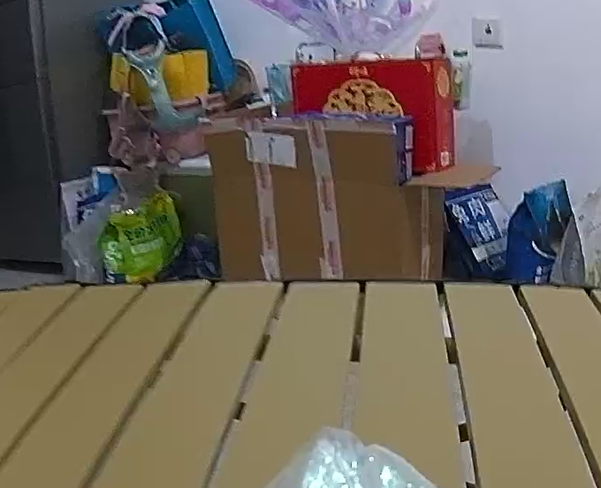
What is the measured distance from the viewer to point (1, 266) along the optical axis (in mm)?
2401

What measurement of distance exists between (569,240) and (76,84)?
1.60 meters

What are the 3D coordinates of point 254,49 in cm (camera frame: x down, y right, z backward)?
(-65.9, -15.1, -213.2)

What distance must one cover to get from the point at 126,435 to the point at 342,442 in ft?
0.79

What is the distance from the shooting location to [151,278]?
196.6 centimetres

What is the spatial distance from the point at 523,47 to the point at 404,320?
5.217 ft

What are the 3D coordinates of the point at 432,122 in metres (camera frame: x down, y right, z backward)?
(-0.298, 0.306, -1.530)

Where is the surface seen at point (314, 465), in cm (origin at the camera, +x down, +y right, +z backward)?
(4.1, 0.2, -11.7)

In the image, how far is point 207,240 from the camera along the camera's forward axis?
82.46 inches

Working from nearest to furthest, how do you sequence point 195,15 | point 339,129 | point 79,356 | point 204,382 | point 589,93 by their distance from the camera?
1. point 204,382
2. point 79,356
3. point 339,129
4. point 589,93
5. point 195,15

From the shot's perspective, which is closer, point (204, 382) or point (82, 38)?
point (204, 382)

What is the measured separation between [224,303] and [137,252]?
57.99 inches

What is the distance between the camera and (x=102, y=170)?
206.5cm

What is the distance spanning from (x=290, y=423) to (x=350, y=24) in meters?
1.75

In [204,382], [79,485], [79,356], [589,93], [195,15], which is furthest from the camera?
[195,15]

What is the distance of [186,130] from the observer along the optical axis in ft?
6.75

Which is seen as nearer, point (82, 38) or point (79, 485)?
point (79, 485)

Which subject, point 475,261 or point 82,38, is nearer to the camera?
point 475,261

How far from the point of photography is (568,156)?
5.919ft

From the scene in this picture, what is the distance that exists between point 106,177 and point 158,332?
5.642 feet

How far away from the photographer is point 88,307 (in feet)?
1.70

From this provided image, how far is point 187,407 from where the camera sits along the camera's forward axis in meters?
0.35

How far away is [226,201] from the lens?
5.471 feet
